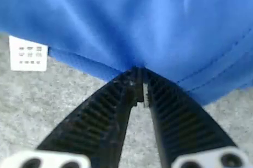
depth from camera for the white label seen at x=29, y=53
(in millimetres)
Close to 130 millimetres.

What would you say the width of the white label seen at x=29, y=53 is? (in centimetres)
Around 2.1 centimetres, I'd say.

